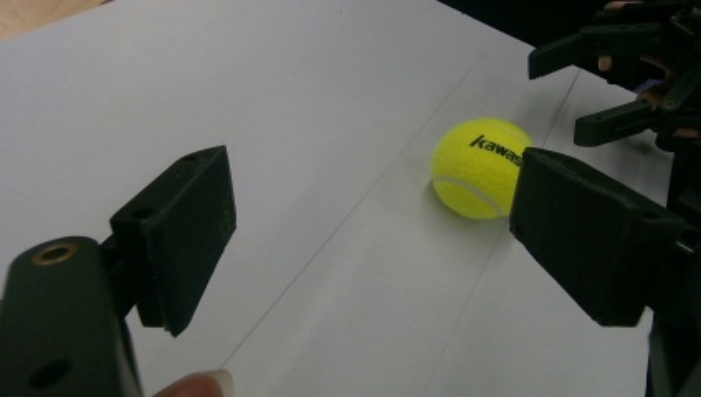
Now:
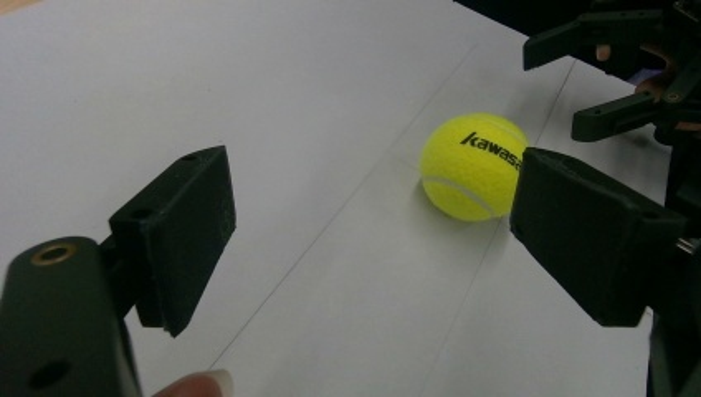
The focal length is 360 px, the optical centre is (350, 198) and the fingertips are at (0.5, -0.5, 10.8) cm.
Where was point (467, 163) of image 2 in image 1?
[475, 163]
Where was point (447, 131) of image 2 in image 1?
[456, 134]
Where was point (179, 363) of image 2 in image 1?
[190, 361]
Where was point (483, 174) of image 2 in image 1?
[490, 174]
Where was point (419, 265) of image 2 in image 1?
[428, 261]
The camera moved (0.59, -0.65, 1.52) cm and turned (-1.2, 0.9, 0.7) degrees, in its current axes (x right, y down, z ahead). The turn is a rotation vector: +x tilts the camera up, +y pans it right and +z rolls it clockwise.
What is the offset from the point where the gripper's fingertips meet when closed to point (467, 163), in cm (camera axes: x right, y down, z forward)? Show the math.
Match in image 1: (475, 163)
Lens distortion: small
Without the rotation = (475, 163) rotated by (1.2, -0.9, -0.7) degrees = (468, 154)
Shift in y = 154 - 163 = -9 px, too small to triangulate
Depth ≈ 19.6 cm
Right of the camera = (x - centre x) × depth / focal length = (467 - 350) × 19.6 / 360 = 6.4 cm
Down from the camera = (y - centre y) × depth / focal length = (163 - 198) × 19.6 / 360 = -1.9 cm
From the fingertips = (right, down, depth) - fingertips = (6.4, -1.9, 19.6) - (0.5, -0.5, 10.8) = (5.9, -1.4, 8.8) cm
Between the fingers? no
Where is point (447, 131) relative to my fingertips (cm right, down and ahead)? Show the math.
Match in image 1: (456, 134)
Lens distortion: small
Without the rotation = (456, 134) rotated by (1.2, -0.9, -0.7) degrees = (449, 125)
Shift in y = 125 - 131 = -6 px, too small to triangulate
Depth ≈ 20.8 cm
Right of the camera = (x - centre x) × depth / focal length = (447 - 350) × 20.8 / 360 = 5.6 cm
Down from the camera = (y - centre y) × depth / focal length = (131 - 198) × 20.8 / 360 = -3.9 cm
From the fingertips = (right, down, depth) - fingertips = (5.6, -3.9, 20.8) - (0.5, -0.5, 10.8) = (5.1, -3.4, 10.0) cm
Between the fingers? no
